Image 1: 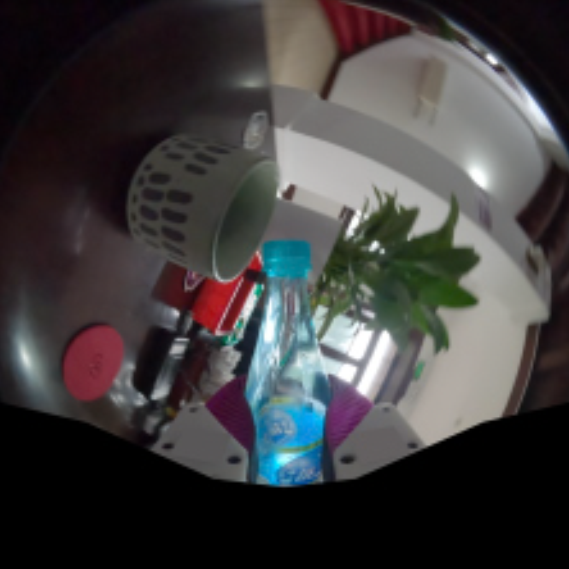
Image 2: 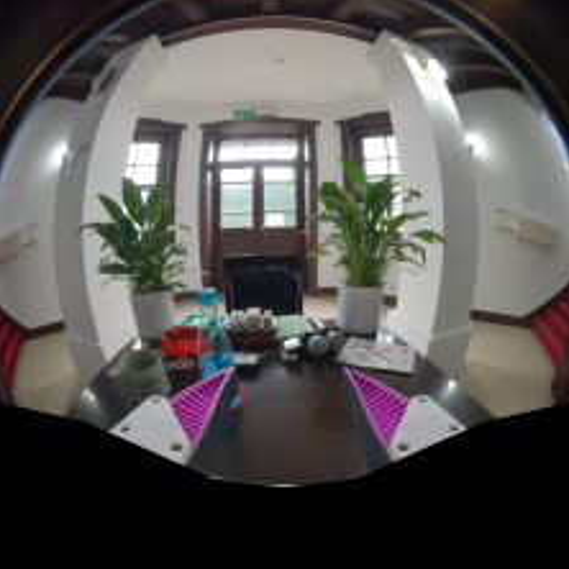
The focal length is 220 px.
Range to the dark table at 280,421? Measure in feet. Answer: Approx. 1.1 ft.
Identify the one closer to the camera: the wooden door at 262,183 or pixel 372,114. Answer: Pixel 372,114.
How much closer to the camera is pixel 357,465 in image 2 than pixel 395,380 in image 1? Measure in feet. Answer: 9.9 ft.
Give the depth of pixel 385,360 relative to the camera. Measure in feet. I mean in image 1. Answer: Approx. 11.4 ft.
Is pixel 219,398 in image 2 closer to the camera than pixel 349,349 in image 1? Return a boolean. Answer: True
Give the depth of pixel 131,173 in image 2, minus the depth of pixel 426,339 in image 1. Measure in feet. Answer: -2.2 ft.
